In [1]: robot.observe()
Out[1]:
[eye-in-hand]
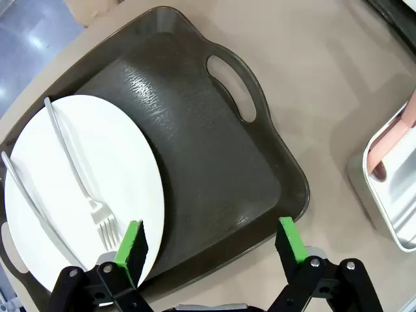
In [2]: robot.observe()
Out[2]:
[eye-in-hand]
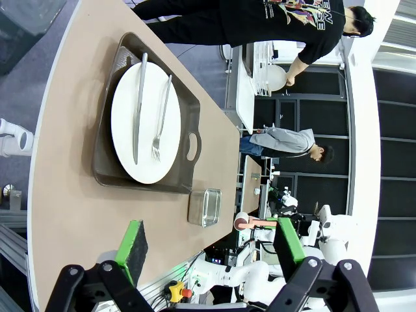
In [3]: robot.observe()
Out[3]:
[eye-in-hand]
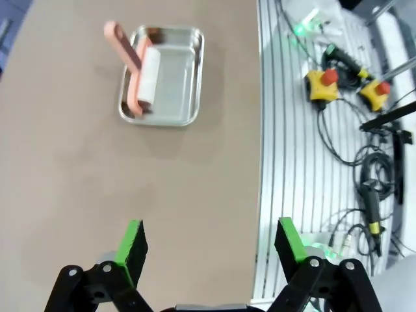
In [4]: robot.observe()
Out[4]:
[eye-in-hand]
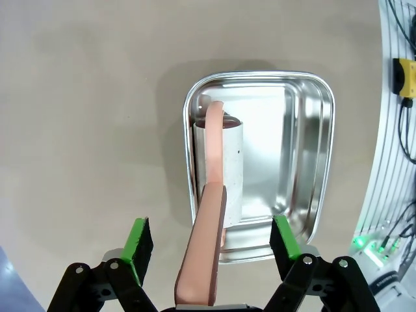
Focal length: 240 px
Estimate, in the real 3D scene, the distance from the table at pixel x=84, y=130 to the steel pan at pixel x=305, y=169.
My estimate is 23.6 cm.
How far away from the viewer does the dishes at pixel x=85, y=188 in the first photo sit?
Approximately 23.5 cm.
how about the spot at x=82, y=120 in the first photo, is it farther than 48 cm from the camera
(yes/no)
No
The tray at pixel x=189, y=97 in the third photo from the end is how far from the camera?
Maybe 66.3 cm.
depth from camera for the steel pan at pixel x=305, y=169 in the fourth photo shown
Looks like 23.4 cm.
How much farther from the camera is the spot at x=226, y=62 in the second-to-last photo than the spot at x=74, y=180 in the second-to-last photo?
The gap is 5.9 cm.
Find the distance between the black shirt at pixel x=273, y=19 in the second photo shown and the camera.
That's 102.7 cm.
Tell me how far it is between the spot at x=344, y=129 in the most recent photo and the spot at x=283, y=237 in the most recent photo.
Roughly 19.4 cm in a straight line.
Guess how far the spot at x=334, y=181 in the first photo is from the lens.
Depth: 22.4 cm.
